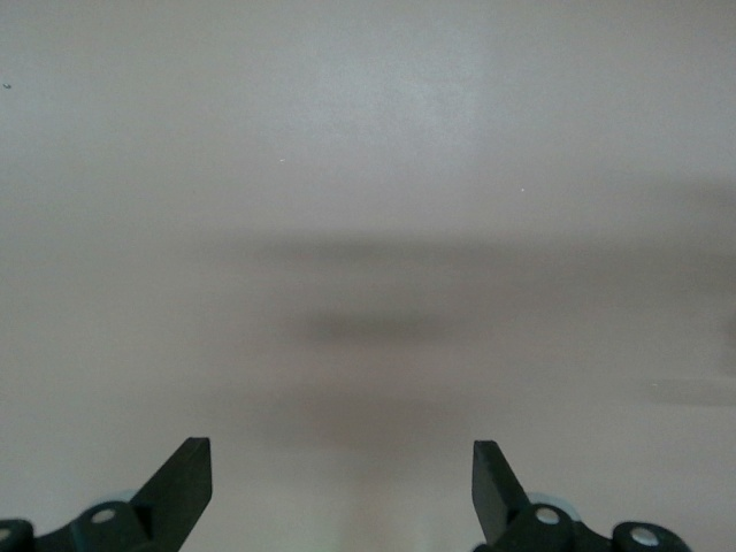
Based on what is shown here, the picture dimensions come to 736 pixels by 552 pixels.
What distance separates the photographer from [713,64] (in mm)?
464

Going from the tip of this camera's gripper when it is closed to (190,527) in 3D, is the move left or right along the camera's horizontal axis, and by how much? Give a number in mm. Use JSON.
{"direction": "left", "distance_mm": 45}

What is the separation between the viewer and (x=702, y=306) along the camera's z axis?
21.05 inches

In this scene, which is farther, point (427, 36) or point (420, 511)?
point (420, 511)

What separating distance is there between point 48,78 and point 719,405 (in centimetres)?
89.1

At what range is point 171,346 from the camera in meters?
0.566

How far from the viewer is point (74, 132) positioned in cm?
49.9

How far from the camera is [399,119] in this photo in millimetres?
487

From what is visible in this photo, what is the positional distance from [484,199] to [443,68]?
0.148 m

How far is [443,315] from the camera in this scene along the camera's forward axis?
1.790 ft

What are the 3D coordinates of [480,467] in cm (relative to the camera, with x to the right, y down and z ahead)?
(3.4, 5.9, 14.1)

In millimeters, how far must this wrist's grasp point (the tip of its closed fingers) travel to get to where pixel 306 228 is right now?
384

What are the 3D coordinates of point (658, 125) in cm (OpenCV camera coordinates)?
(31.2, -16.9, 48.1)

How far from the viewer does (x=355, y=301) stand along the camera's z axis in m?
0.544

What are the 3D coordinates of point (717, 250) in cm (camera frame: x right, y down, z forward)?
(40.3, -3.6, 51.6)

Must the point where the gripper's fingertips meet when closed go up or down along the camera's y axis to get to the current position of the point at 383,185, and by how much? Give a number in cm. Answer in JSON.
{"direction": "up", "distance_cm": 17.0}

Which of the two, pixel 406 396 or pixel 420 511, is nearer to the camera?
pixel 406 396

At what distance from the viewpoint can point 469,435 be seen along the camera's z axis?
588mm

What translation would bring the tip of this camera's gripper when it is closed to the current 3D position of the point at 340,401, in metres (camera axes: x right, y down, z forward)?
(-0.030, 0.095, 0.416)

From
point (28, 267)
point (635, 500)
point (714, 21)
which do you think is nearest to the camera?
point (714, 21)

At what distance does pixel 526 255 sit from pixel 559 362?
0.147 m

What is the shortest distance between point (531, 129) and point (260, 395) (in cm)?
45.9

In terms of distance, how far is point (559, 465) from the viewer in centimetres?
59.7

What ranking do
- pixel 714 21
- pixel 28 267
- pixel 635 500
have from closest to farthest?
1. pixel 714 21
2. pixel 28 267
3. pixel 635 500

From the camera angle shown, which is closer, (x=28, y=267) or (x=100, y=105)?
(x=100, y=105)

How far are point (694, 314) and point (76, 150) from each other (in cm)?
75.4

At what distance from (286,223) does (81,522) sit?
436 millimetres
